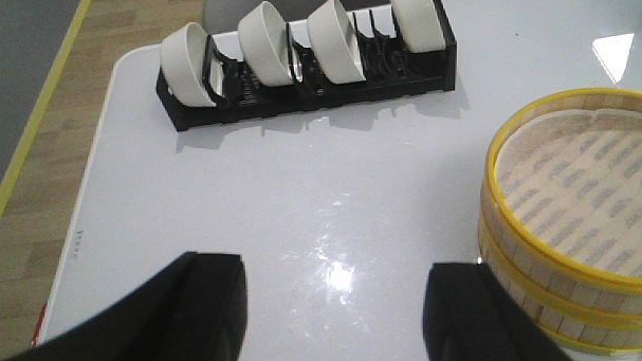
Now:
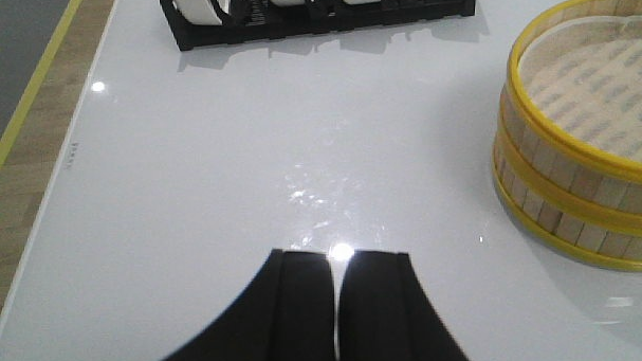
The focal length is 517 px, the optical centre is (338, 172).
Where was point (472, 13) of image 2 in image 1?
[452, 88]
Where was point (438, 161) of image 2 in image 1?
[426, 243]
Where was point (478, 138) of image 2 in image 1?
[463, 218]
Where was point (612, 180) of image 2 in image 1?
[585, 286]
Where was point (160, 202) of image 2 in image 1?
hidden
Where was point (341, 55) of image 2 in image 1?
[330, 132]
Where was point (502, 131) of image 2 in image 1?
[484, 224]
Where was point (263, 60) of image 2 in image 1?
[257, 139]
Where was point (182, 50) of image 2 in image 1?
[179, 130]
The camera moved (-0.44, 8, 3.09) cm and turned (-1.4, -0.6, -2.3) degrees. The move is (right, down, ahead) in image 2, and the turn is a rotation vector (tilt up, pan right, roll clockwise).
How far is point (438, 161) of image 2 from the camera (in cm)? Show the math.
Match in image 1: (426, 243)
Lens distortion: small
Without the rotation = (426, 243) rotated by (1.4, 0.6, 2.3) degrees = (429, 234)
Shift in y = 234 − 161 = 73 px
Pixels from centre = 234 − 172 = 62 px
Depth = (focal length × move down − pixels from centre × move ahead) / shift = (517 × 8 − 62 × 3.09) / 73 = (4136 − 191.58) / 73 = 3944.42 / 73 = 54.0 cm
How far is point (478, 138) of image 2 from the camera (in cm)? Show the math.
Match in image 1: (463, 218)
Lens distortion: small
Without the rotation = (463, 218) rotated by (1.4, 0.6, 2.3) degrees = (467, 210)
Shift in y = 210 − 138 = 72 px
Pixels from centre = 210 − 172 = 38 px
Depth = (focal length × move down − pixels from centre × move ahead) / shift = (517 × 8 − 38 × 3.09) / 72 = (4136 − 117.42) / 72 = 4018.58 / 72 = 55.8 cm
